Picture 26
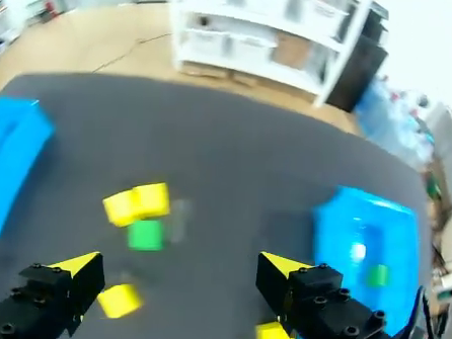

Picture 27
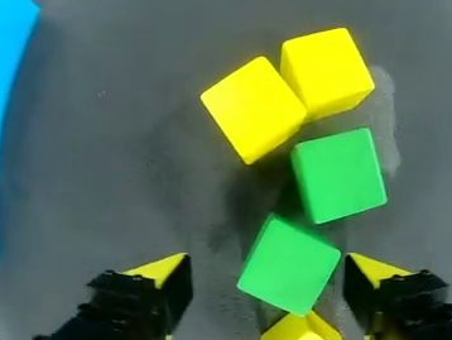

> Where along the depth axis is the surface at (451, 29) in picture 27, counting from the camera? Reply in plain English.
The depth of the surface at (451, 29) in picture 27 is 10.2 cm.
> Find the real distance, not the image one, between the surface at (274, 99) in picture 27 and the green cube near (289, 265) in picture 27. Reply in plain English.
The distance from the surface at (274, 99) in picture 27 to the green cube near (289, 265) in picture 27 is 5.7 cm.
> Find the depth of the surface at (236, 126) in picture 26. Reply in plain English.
The distance between the lens and the surface at (236, 126) in picture 26 is 33.0 cm.
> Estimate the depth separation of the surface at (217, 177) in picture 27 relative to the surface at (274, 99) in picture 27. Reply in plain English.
Behind the surface at (274, 99) in picture 27, at a greater camera distance, sits the surface at (217, 177) in picture 27, by 3.0 cm.
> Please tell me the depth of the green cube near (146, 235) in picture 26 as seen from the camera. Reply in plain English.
The range from the camera to the green cube near (146, 235) in picture 26 is 20.6 cm.
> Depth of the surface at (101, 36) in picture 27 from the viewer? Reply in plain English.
The depth of the surface at (101, 36) in picture 27 is 14.0 cm.
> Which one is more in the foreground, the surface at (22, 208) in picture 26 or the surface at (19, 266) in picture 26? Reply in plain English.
Comparing the surface at (22, 208) in picture 26 with the surface at (19, 266) in picture 26, the nearer to the camera is the surface at (19, 266) in picture 26.
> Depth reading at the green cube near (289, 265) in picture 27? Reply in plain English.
From where the picture was taken, the green cube near (289, 265) in picture 27 is about 8.2 cm away.
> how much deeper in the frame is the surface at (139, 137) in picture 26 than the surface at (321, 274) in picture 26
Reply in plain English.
Measured from the camera, the surface at (139, 137) in picture 26 sits behind the surface at (321, 274) in picture 26 by 22.1 cm.
